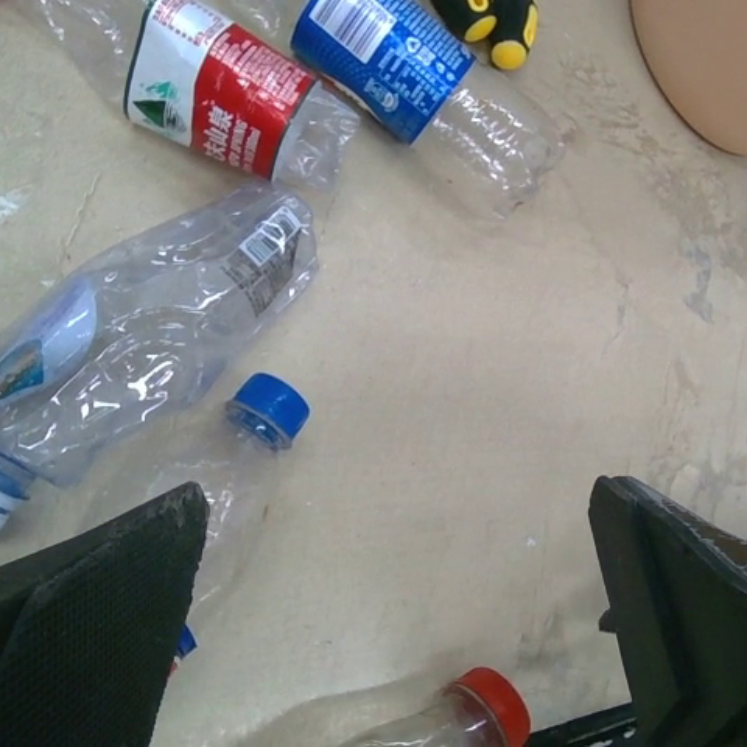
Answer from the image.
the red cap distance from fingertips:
19.9 centimeters
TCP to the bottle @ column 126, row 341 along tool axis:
9.1 centimeters
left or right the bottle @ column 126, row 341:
Left
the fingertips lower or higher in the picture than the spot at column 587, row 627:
Higher
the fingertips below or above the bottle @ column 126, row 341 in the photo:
Below
